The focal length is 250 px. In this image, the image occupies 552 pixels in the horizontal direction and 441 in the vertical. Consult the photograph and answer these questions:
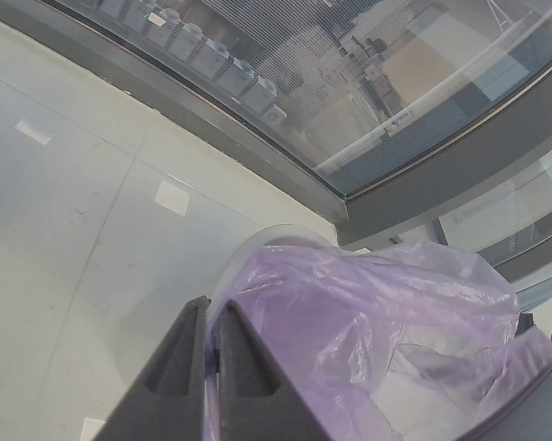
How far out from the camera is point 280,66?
0.470 metres

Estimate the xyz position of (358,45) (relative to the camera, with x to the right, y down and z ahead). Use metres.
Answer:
(0.195, -0.348, 0.443)

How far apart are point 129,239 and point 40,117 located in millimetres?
253

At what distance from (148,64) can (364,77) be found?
1.580ft

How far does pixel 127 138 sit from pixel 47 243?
0.232 meters

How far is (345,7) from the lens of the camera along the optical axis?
0.376 metres

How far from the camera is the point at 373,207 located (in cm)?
75.6

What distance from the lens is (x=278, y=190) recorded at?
2.171ft

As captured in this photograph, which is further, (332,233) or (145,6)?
(332,233)

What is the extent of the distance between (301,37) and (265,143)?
270mm

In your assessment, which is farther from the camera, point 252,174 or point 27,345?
point 252,174

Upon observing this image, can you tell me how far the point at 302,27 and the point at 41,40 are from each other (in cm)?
53.2

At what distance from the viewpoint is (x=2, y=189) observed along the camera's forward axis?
0.633 ft

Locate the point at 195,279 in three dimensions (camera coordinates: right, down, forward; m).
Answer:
(-0.129, 0.102, 0.399)

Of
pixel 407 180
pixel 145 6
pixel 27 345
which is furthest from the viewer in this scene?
pixel 407 180

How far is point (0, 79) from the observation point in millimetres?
191

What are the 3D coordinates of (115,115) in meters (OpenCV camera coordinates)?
(-0.291, -0.192, 0.361)

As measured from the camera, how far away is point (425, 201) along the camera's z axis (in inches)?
25.32

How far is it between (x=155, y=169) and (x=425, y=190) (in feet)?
2.202

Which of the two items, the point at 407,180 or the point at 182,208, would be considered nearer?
the point at 182,208

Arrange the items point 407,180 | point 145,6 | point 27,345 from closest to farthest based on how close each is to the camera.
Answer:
point 27,345 → point 145,6 → point 407,180

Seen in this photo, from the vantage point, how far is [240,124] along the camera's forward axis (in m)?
0.566

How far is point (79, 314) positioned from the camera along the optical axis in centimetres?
24.3
